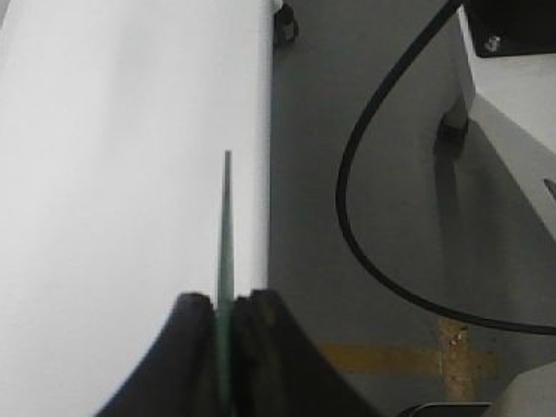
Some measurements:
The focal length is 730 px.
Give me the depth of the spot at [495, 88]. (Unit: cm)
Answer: About 41.8 centimetres from the camera.
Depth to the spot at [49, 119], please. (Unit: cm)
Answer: 42.0 centimetres or so.
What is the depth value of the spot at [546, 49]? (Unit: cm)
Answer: 42.3 centimetres, roughly.
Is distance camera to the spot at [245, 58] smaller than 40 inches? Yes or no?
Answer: Yes
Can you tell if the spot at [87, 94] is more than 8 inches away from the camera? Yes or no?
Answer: Yes
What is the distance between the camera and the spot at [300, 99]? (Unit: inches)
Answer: The camera is 54.5 inches from the spot at [300, 99].
